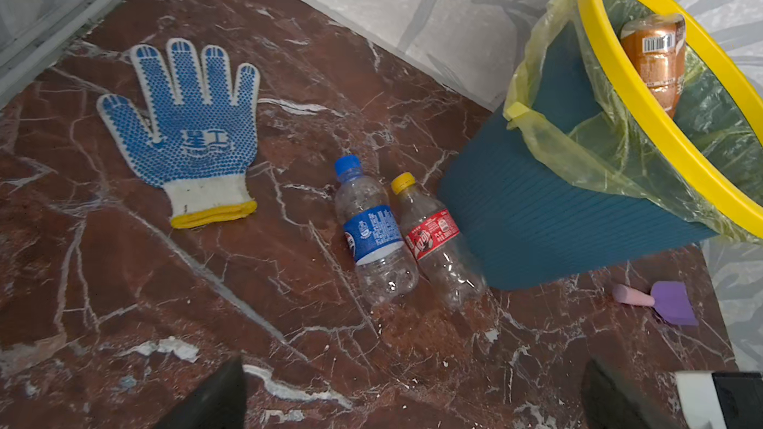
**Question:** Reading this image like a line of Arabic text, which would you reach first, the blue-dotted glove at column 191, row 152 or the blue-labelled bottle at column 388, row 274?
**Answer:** the blue-labelled bottle

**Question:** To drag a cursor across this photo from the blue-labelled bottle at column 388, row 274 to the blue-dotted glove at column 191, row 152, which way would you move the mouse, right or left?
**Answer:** left

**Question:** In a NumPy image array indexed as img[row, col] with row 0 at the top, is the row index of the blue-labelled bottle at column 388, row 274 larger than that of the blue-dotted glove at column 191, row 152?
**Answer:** yes

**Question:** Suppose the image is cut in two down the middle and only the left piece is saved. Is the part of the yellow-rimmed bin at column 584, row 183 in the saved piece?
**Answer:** no

